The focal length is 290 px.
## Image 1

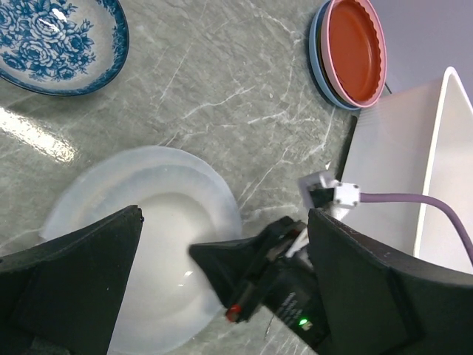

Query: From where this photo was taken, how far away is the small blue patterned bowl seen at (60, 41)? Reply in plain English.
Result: The camera is separated from the small blue patterned bowl seen at (60, 41) by 267mm.
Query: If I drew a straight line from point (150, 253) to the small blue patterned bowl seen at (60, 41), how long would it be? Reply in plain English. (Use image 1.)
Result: From point (150, 253) to the small blue patterned bowl seen at (60, 41) it is 223mm.
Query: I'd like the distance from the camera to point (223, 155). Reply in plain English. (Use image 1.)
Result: Point (223, 155) sits 388mm from the camera.
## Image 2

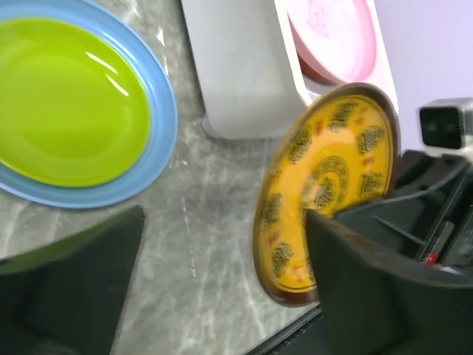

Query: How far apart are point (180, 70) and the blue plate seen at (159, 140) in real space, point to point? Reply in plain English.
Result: The distance from point (180, 70) to the blue plate seen at (159, 140) is 111mm.
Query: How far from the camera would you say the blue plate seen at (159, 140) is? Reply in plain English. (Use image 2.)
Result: The estimated depth of the blue plate seen at (159, 140) from the camera is 325mm.
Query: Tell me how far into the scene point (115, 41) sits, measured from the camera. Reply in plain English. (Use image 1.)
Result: By my estimate, point (115, 41) is 264mm from the camera.
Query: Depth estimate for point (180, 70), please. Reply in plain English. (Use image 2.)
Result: Point (180, 70) is at a depth of 374mm.
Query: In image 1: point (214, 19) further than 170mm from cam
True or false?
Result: true
